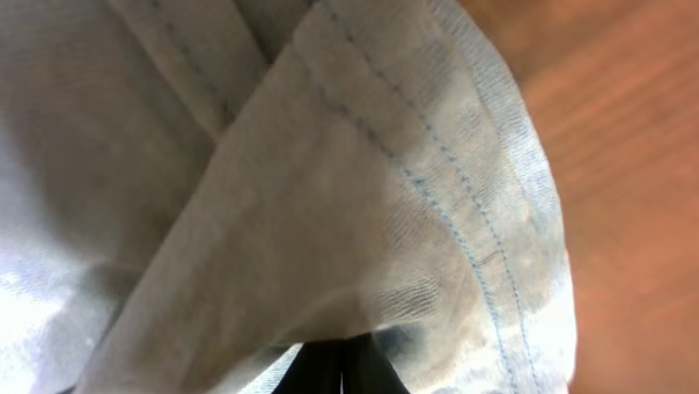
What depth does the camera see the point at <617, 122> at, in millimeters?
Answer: 70 mm
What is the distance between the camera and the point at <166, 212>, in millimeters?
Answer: 71 mm
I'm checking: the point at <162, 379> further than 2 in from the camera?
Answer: Yes
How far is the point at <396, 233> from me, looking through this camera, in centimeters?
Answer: 7.5 cm
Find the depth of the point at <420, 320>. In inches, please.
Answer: 3.5 in
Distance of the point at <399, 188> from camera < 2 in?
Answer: No
